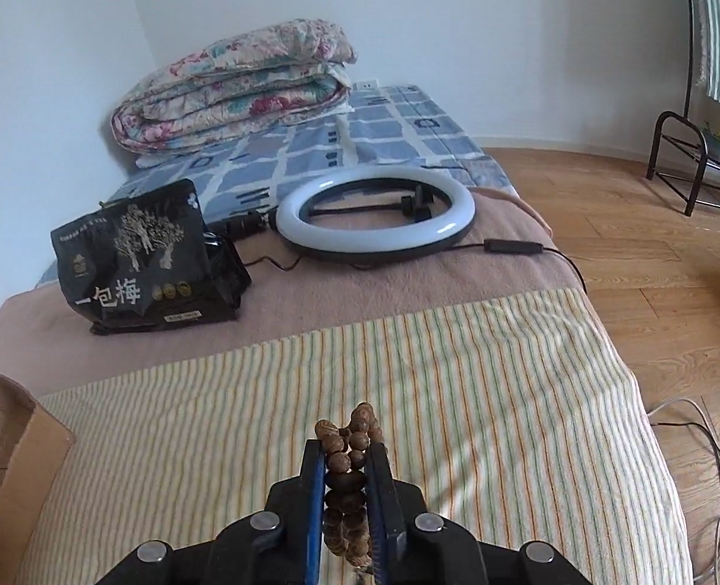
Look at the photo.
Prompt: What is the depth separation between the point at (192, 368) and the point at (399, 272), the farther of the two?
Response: 7 cm

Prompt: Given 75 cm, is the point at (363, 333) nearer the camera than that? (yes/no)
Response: yes

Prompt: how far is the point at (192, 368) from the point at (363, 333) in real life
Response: 17 cm

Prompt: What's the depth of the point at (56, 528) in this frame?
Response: 19 cm

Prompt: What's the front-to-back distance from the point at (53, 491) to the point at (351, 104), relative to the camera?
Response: 89 cm

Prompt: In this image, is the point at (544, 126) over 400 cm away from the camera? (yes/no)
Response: no

